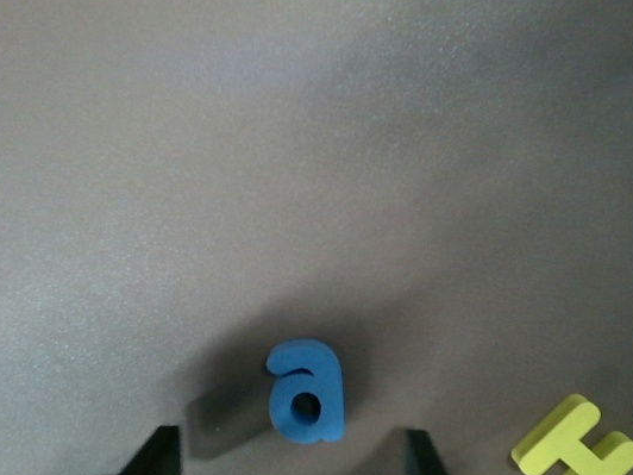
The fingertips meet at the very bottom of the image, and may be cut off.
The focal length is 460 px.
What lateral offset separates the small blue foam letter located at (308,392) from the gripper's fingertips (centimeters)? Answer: Right: 0.6 cm
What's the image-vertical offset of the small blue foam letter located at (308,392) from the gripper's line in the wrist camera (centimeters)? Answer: Up: 2.7 cm
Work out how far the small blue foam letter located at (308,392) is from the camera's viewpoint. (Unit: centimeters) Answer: 15.2 cm
